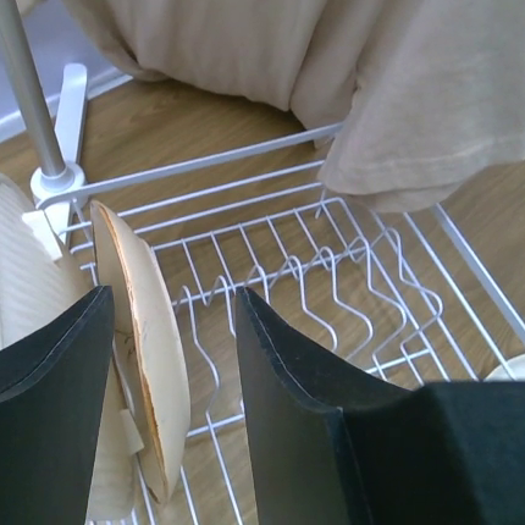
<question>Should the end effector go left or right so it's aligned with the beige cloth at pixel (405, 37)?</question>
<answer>right</answer>
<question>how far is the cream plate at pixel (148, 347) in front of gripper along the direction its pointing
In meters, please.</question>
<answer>~0.028 m</answer>
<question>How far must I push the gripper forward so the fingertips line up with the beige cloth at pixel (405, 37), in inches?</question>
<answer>~6.8 in</answer>
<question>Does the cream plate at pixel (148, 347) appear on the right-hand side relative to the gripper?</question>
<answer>no</answer>
